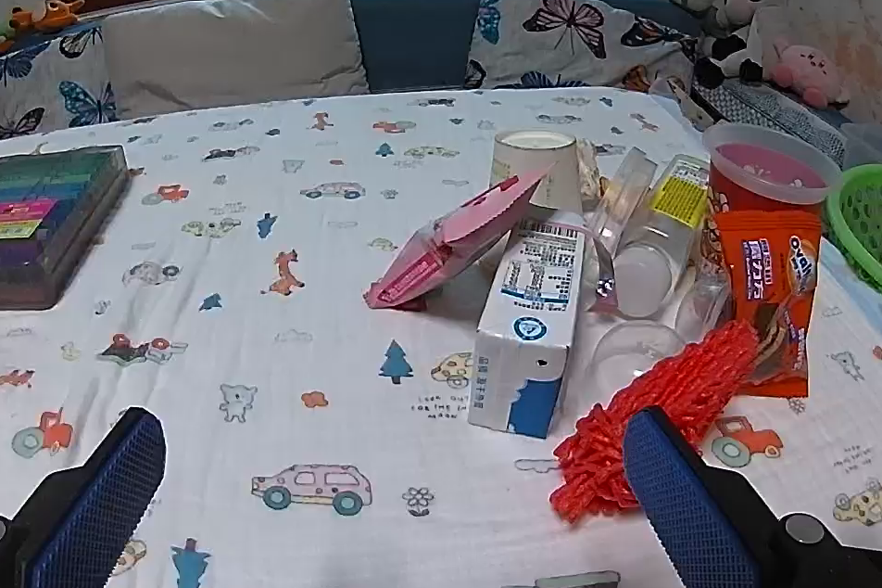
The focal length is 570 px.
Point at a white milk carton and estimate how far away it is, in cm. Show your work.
Pixel: (527, 322)
Opposite edges: (484, 311), (574, 330)
Span in the image = sqrt((574 - 484)**2 + (330 - 311)**2) = 92 px
Actual span ~ 4.0 cm
Depth = focal length * actual span / span in the image = 570 * 4.0 / 92 = 24.8 cm
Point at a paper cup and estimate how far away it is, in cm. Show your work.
Pixel: (527, 150)
Opposite edges: (492, 163), (579, 173)
Span in the image = sqrt((579 - 492)**2 + (173 - 163)**2) = 88 px
Actual span ~ 5.4 cm
Depth = focal length * actual span / span in the image = 570 * 5.4 / 88 = 35.0 cm
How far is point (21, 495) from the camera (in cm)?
22.4
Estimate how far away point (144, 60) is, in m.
1.16
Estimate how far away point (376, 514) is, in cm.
23.0
